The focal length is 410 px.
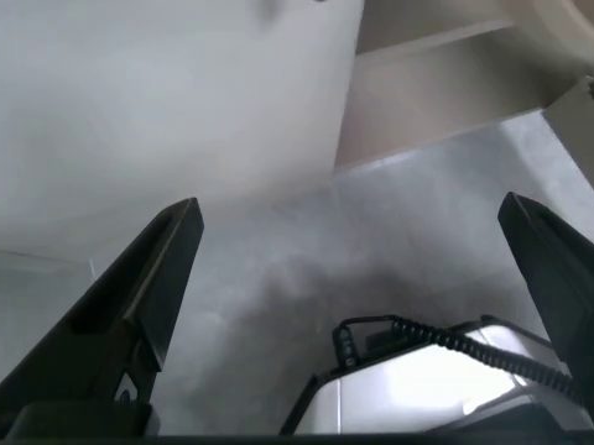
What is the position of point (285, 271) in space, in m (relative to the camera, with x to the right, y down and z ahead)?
(-0.019, 0.083, 0.690)

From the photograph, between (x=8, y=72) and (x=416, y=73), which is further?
(x=416, y=73)

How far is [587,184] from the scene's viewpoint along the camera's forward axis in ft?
2.375

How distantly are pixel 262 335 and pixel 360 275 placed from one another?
19.3 cm

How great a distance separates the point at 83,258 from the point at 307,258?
13.22 inches

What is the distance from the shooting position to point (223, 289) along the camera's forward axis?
2.242 feet

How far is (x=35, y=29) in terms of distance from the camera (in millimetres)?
196

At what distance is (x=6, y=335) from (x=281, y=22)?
0.456m

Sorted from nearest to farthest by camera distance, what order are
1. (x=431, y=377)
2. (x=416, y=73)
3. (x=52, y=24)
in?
(x=52, y=24) → (x=431, y=377) → (x=416, y=73)

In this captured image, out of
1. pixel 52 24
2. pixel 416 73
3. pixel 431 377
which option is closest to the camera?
pixel 52 24

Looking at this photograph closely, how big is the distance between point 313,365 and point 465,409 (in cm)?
27.8

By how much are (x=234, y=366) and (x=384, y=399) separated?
0.296 metres

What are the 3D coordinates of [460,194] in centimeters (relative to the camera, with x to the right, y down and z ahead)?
(29.5, -5.0, 71.3)

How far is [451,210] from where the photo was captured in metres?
0.710

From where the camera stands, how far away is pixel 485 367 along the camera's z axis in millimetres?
431

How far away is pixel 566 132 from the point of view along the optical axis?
599mm

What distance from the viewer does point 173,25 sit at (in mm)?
220

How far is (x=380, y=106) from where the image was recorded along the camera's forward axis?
598mm

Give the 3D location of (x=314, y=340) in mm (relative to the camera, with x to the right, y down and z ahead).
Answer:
(31, 199, 677)

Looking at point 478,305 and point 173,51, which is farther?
point 478,305

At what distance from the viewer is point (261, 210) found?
0.703 metres

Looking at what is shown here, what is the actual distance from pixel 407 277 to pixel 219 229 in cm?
33.3

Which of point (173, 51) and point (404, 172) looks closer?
point (173, 51)
